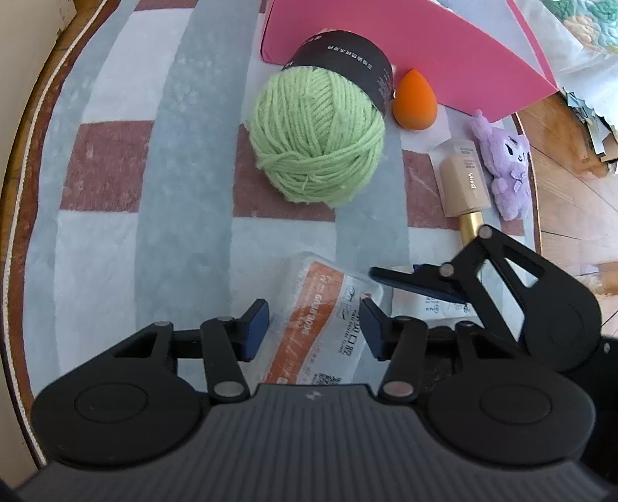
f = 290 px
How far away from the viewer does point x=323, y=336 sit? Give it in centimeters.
15.4 cm
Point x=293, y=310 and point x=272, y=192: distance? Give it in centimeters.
8.0 cm
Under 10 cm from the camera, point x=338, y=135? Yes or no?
no
